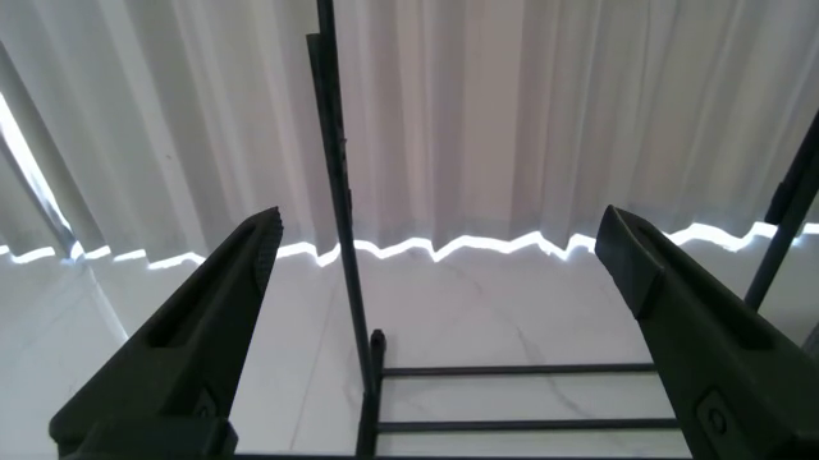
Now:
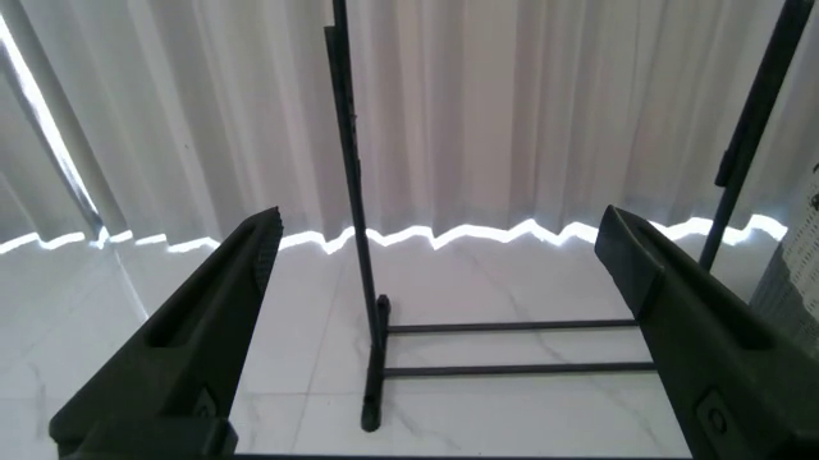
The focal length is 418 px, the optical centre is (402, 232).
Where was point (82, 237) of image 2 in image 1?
[53, 252]
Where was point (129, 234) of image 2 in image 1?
[107, 250]
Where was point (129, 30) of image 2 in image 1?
[100, 29]
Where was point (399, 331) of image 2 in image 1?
[396, 374]
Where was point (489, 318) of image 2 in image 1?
[496, 358]
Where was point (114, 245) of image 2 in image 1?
[88, 263]
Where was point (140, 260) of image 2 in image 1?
[117, 278]
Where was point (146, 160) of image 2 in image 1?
[123, 171]
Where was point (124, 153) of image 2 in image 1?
[99, 164]
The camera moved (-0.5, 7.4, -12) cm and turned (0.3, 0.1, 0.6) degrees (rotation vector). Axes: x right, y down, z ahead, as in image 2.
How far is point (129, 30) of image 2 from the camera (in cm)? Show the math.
In image 1: (100, 29)
Lens distortion: small
Corrected for the turn = (100, 29) rotated by (-0.3, -0.1, -0.6) degrees = (98, 35)
Parallax in x = 98 - 129 = -31 px
Pixels from centre = 98 - 402 = -304 px
Depth = (focal length * move right - pixels from centre * move ahead) / parallax = (418 * (-0.5) - (-304) * (-12)) / (-31) = (-209 - 3648) / (-31) = -3857 / (-31) = 124.4 cm
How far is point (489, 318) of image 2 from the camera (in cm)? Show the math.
In image 1: (496, 358)
Lens distortion: small
Corrected for the turn = (496, 358) rotated by (-0.3, -0.1, -0.6) degrees = (497, 359)
Parallax in y = 359 - 318 = 41 px
Pixels from centre = 359 - 232 = 127 px
Depth = (focal length * move down - pixels from centre * move ahead) / parallax = (418 * 7.4 - 127 * (-12)) / 41 = (3093.2 - (-1524)) / 41 = 4617.2 / 41 = 112.6 cm
